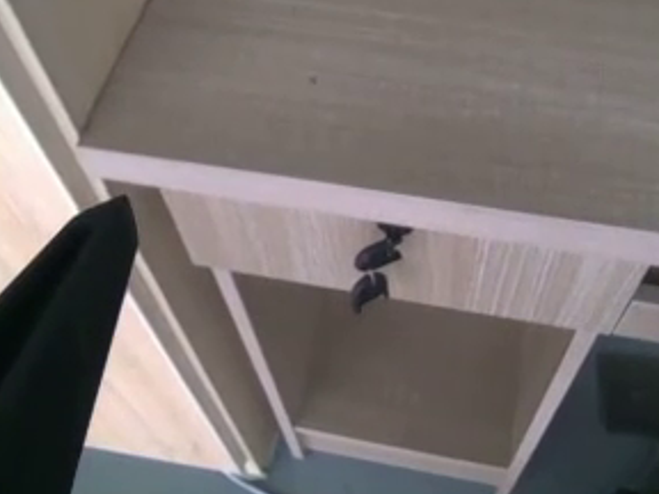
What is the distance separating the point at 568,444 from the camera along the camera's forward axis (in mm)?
1035

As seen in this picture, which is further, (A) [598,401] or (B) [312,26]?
(A) [598,401]

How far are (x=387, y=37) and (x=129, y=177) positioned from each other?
173 mm

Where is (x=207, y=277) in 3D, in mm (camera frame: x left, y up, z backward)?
(103, -27, -645)

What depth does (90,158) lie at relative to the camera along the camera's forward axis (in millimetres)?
427

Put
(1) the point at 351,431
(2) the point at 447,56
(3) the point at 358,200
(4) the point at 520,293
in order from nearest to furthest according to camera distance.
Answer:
(3) the point at 358,200, (2) the point at 447,56, (4) the point at 520,293, (1) the point at 351,431

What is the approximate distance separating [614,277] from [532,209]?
0.326 ft

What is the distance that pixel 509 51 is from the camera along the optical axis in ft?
1.435

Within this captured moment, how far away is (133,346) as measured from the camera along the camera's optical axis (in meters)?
0.649

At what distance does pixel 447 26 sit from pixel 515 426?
21.86 inches

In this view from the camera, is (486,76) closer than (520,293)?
Yes

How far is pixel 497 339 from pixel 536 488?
21.4cm

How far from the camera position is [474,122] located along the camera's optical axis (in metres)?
0.410

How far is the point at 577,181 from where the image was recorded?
1.265 feet

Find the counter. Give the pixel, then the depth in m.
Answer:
[486, 30], 0.448 m

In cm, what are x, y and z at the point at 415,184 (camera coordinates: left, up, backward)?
(-4.6, 3.2, -39.0)

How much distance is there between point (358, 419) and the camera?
0.948 m

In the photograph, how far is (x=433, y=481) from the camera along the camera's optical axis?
1.024 metres
